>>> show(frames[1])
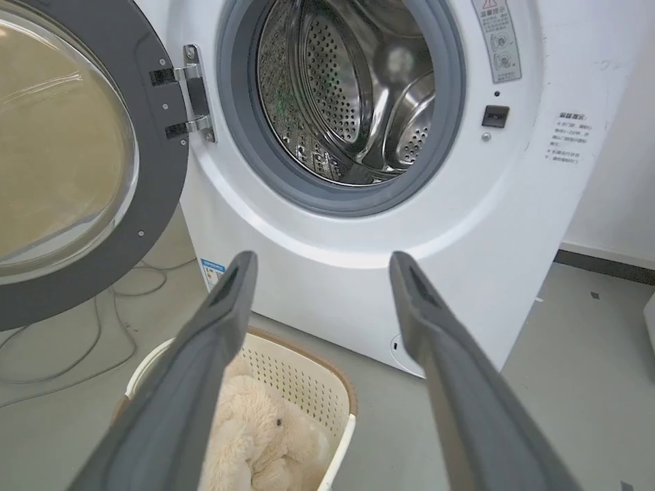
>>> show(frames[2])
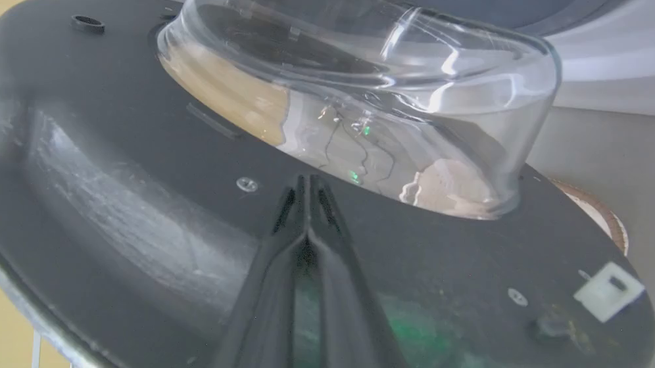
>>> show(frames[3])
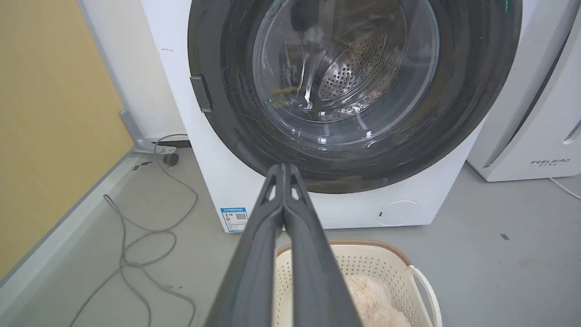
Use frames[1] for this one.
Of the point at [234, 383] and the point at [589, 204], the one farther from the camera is the point at [589, 204].
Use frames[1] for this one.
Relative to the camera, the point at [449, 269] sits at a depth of 453 mm.
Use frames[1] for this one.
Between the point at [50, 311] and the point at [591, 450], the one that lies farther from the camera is the point at [591, 450].
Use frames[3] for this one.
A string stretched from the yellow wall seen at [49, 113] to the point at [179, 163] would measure 471 mm.
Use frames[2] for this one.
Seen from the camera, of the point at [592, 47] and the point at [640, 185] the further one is the point at [640, 185].
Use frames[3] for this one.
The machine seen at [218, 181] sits 536 mm from the camera.
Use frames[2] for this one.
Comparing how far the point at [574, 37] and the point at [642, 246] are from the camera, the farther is the point at [642, 246].
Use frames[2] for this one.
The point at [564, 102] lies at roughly 486 mm from the camera.
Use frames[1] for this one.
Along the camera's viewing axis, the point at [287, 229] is 571 mm out.
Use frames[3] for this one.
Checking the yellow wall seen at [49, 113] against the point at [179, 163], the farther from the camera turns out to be the point at [179, 163].
